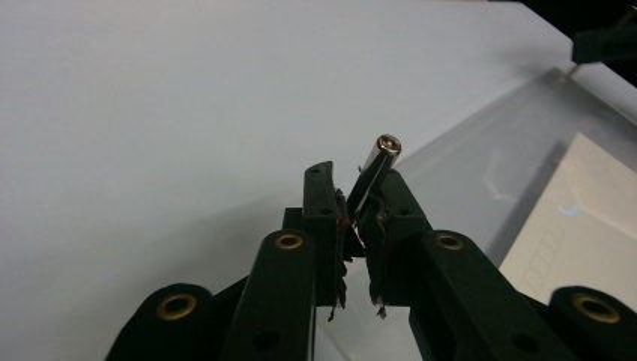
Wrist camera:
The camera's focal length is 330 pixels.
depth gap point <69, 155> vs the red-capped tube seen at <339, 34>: No red-capped tube visible
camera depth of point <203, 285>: 120mm
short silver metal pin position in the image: <376, 169>
